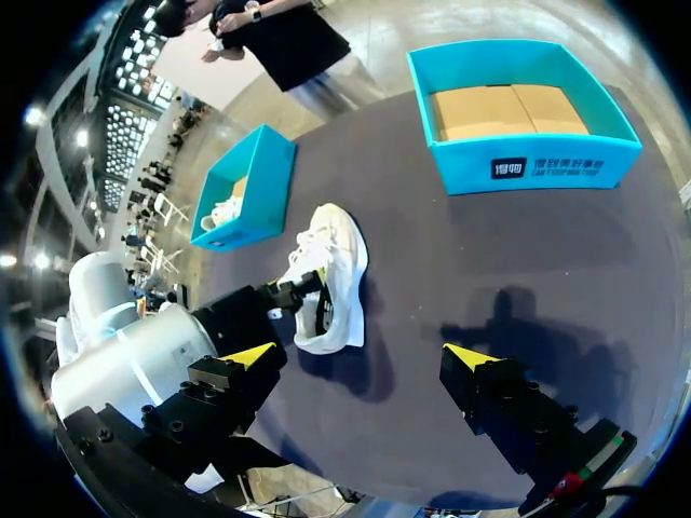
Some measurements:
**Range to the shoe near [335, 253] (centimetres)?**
38.0 cm, roughly.

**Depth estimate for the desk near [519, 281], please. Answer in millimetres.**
Estimated at 290 mm.

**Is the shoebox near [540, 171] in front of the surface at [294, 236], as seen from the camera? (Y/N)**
Y

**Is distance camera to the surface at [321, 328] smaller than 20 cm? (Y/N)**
N

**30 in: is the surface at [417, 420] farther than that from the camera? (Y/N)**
N

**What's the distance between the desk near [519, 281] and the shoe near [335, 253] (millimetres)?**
306 mm or so.

